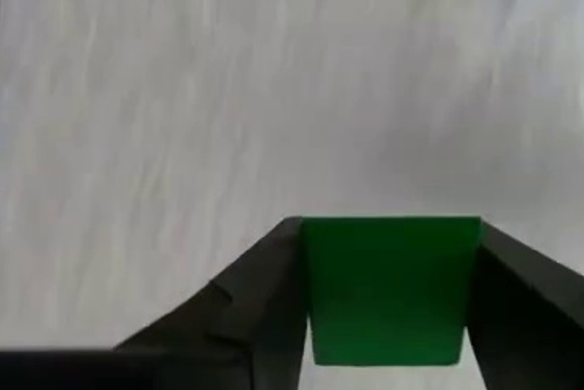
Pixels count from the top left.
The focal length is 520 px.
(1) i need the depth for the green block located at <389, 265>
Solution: approx. 0.092 meters
